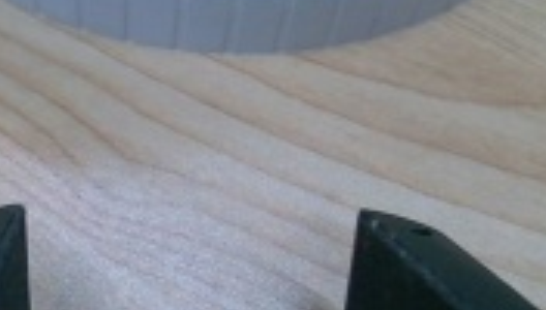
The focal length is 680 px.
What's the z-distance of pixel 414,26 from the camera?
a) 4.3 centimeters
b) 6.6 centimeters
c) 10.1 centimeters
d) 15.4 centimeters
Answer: d
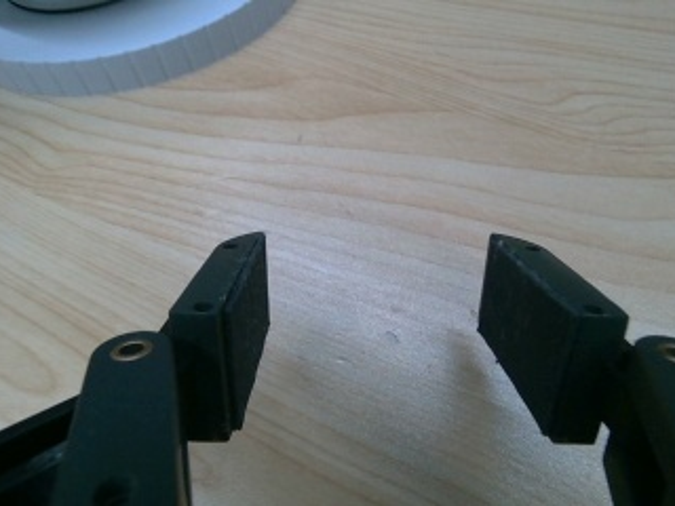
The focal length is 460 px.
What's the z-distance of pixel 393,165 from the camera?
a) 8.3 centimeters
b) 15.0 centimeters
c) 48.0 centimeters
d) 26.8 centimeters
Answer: b
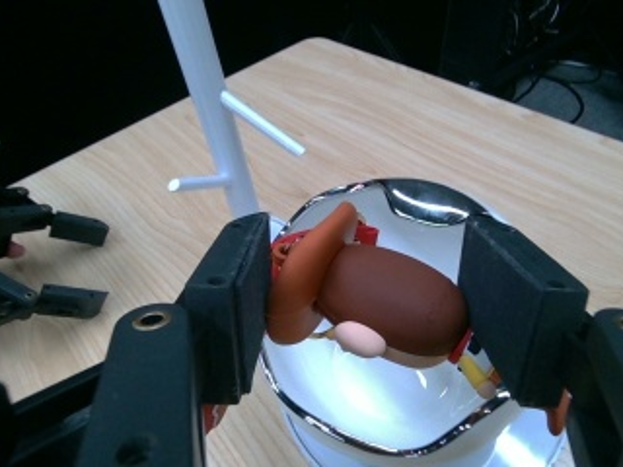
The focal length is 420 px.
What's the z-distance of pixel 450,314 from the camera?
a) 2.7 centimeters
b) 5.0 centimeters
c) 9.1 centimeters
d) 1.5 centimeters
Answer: c
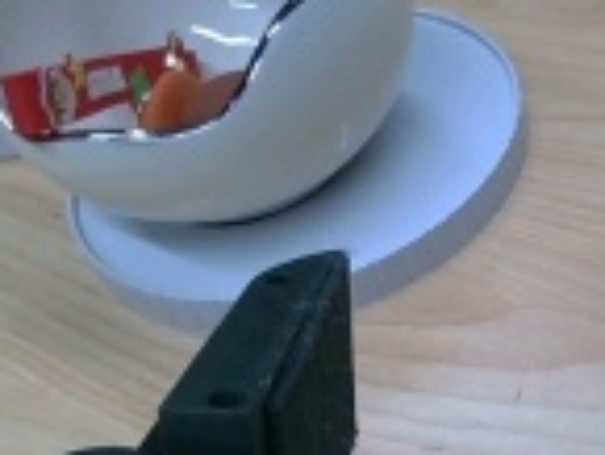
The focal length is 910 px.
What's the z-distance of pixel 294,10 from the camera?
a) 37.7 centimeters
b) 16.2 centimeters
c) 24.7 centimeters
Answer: c
